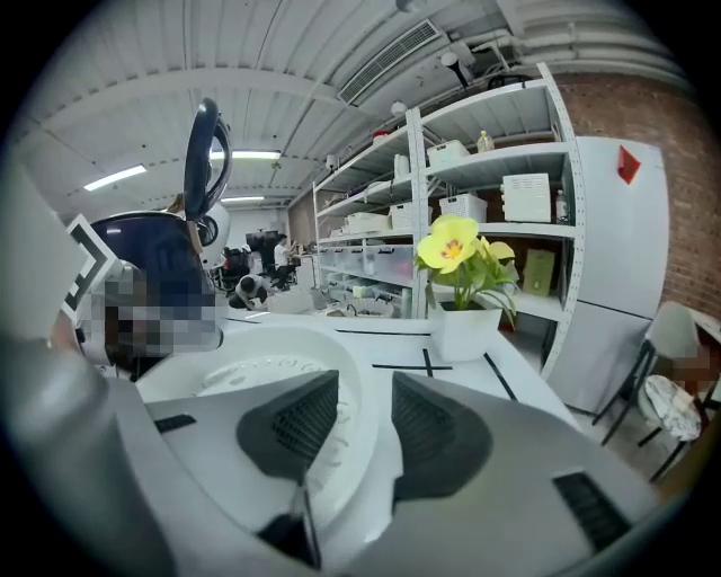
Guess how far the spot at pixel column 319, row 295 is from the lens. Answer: 2.42 m
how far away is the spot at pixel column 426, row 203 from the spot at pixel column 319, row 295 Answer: 1.87 m
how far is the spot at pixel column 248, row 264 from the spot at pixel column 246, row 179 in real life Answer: 2.21 m
